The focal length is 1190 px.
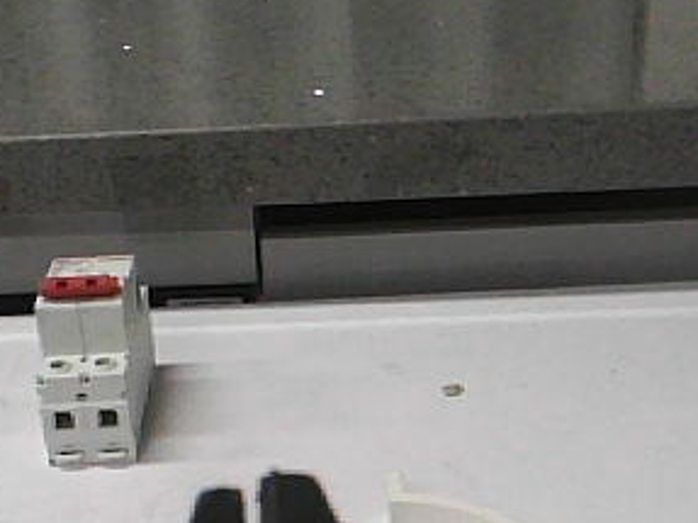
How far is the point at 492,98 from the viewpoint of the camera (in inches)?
22.64

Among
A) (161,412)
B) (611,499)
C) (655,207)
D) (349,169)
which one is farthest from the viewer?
(655,207)

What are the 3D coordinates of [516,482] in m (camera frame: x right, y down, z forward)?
(0.062, 0.083, 0.459)

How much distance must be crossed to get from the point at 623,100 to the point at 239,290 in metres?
0.205

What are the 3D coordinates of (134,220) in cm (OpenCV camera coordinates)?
(-10.4, -2.0, 57.3)

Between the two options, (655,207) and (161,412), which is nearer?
(161,412)

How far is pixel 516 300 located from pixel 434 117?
0.102 m

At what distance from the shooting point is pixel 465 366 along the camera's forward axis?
1.762 ft

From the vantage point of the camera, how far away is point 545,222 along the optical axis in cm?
59.1

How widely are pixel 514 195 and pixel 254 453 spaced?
0.640 ft

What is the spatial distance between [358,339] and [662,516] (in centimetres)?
17.0

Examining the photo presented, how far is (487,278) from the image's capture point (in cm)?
60.2

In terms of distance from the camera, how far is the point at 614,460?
0.470 m

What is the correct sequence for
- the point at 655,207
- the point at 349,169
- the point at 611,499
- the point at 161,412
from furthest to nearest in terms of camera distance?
the point at 655,207 → the point at 349,169 → the point at 161,412 → the point at 611,499

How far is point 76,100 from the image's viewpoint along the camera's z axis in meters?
0.596

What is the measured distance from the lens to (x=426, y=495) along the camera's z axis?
16.42 inches

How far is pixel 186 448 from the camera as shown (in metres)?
0.483

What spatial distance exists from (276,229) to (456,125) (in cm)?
10.5

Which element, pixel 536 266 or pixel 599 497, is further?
pixel 536 266

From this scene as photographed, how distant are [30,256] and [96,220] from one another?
4.0 centimetres

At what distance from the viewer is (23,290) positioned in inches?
23.20

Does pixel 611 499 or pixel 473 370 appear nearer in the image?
pixel 611 499

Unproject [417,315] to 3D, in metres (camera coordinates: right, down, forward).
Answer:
(0.032, 0.026, 0.580)
